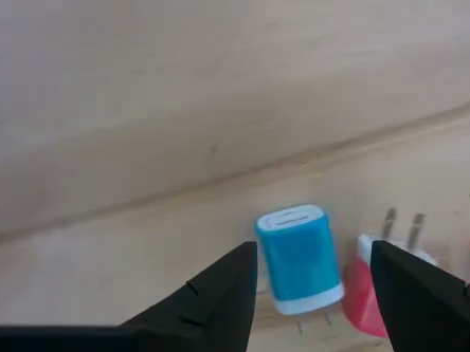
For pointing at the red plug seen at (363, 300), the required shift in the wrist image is down.
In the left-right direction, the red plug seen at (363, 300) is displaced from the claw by 0.02 m right.
